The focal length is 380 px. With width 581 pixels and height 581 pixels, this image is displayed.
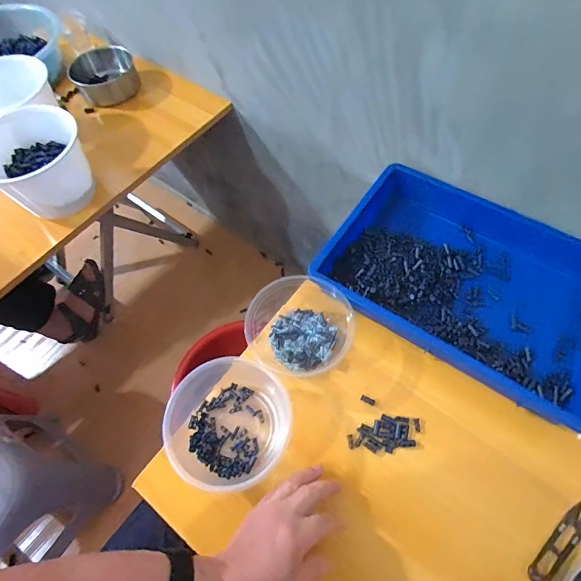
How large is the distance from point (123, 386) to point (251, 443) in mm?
699

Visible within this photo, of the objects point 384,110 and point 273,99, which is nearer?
point 384,110

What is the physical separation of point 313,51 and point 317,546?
0.662 meters

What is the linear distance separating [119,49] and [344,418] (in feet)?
2.880

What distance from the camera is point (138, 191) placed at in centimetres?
129.5

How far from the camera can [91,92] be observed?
2.764 ft

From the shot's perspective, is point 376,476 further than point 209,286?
No

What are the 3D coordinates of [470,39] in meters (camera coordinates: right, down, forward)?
(0.207, -0.288, 0.441)

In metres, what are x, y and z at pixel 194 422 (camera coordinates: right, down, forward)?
(-0.122, 0.168, 0.489)

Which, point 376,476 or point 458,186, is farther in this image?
point 458,186

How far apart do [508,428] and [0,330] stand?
140.1 centimetres

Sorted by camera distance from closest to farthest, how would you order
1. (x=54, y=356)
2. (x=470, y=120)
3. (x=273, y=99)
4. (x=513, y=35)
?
(x=513, y=35)
(x=470, y=120)
(x=273, y=99)
(x=54, y=356)

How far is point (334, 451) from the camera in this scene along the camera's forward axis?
0.468 meters

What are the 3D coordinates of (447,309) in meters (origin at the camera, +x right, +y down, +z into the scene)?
(0.217, 0.027, 0.532)

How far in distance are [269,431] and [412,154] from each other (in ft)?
1.503

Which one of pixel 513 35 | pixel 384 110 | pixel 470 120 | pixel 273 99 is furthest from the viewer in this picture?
pixel 273 99

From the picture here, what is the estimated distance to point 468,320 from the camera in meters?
0.523

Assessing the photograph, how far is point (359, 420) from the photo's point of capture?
482mm

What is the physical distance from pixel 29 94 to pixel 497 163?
814mm

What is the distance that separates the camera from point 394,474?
455 mm

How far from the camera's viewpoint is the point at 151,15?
81.1 cm

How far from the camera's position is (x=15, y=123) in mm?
669

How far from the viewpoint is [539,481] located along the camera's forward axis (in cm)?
45.5
